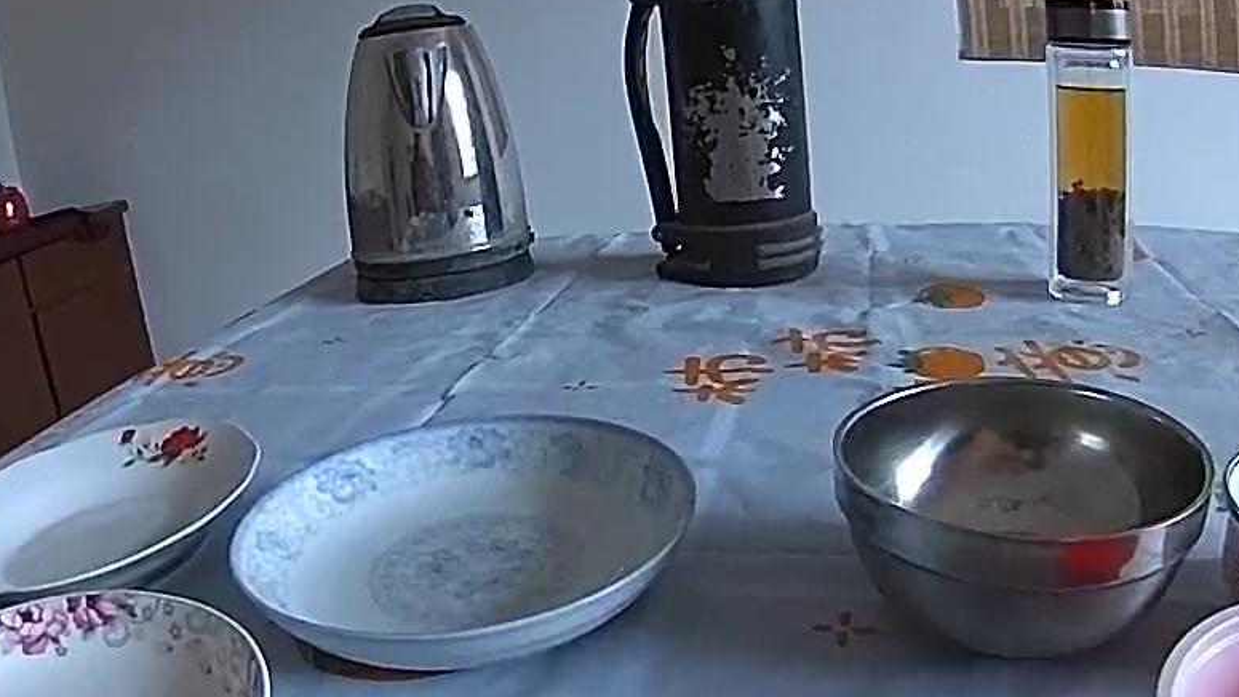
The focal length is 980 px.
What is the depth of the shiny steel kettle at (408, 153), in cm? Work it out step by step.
Real span ≈ 14.5 cm
Endpoints: (345, 163), (513, 139)
Apparent span = √((513 − 345)² + (163 − 139)²) = 170 px
Depth = focal length × real span / apparent span = 980 × 14.5 / 170 = 83.6 cm
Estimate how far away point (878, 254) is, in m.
0.804
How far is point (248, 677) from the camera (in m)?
0.281
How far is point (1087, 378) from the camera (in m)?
0.498
